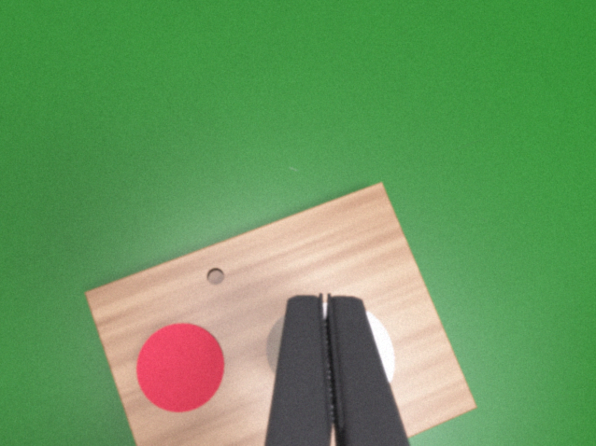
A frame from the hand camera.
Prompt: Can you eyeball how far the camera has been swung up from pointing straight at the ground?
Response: 12°

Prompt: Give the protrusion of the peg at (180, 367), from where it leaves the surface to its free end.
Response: 0.9 cm

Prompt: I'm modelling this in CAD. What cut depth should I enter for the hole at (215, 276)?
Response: 1.2 cm

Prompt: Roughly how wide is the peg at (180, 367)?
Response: 2.8 cm

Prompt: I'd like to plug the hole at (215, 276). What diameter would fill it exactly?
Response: 0.6 cm

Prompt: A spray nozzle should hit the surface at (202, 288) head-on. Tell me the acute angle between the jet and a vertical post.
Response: 0°

